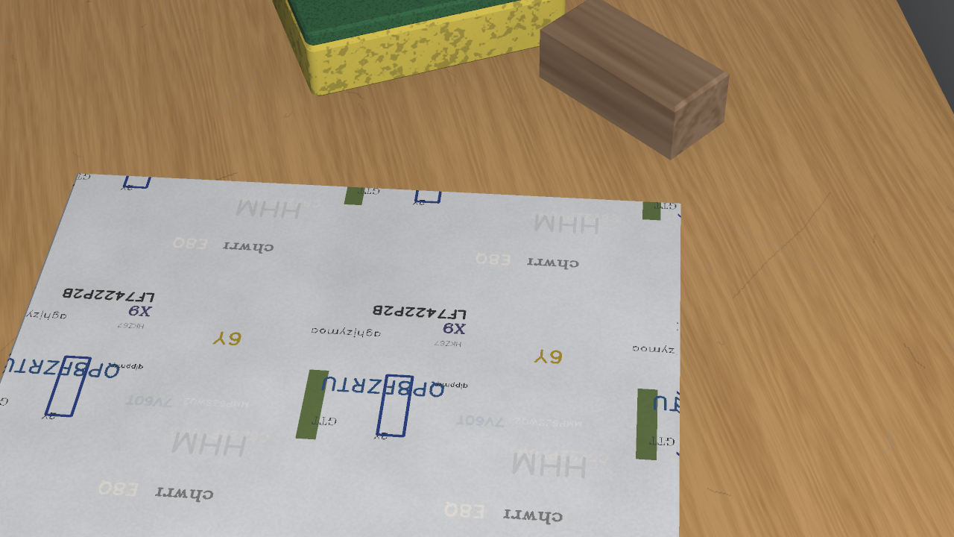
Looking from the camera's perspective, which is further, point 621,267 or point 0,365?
point 0,365

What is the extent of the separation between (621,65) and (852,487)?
0.172 m

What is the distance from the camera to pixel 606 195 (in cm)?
56.1

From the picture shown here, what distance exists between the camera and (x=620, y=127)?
1.909 feet

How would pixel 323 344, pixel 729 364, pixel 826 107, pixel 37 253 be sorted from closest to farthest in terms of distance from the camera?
pixel 323 344 < pixel 729 364 < pixel 37 253 < pixel 826 107

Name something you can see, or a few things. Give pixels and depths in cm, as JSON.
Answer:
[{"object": "block", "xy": [633, 77], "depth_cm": 56.6}]

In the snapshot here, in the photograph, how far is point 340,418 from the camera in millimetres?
410

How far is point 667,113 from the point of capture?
559mm

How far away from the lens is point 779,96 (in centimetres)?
59.5

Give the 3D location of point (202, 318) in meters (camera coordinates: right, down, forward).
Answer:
(-0.071, 0.013, 0.434)

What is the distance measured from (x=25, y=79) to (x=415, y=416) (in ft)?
0.882

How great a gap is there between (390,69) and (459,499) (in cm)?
24.2

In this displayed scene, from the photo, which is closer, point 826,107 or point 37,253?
point 37,253

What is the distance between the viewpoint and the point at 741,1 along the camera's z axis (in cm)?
63.4

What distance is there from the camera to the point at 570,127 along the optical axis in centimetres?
58.5

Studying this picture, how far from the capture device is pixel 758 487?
476 millimetres

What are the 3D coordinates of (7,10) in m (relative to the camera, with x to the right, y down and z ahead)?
(-0.179, -0.098, 0.637)

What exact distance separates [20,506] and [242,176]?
7.83 inches
